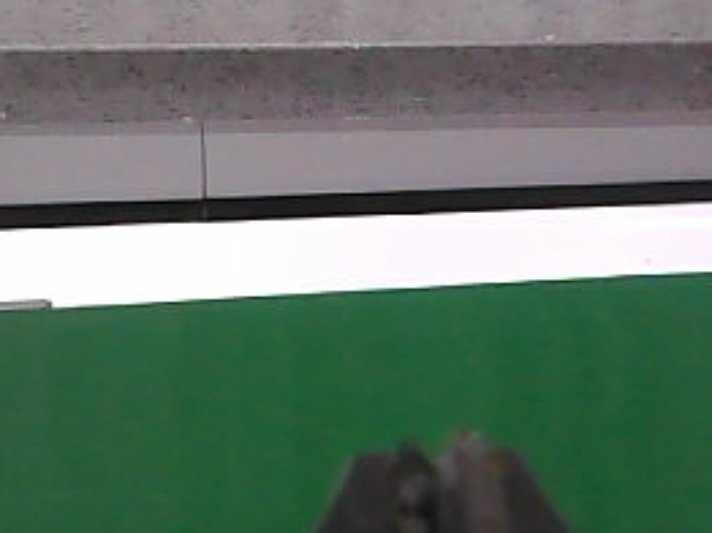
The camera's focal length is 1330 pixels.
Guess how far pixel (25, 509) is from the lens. ~39.9 cm.
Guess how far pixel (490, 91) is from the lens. ~65.1 cm.
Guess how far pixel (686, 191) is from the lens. ~70.7 cm.
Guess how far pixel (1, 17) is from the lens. ~64.7 cm.
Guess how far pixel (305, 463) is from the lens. ~41.8 cm.
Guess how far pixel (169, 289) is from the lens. ~62.3 cm.
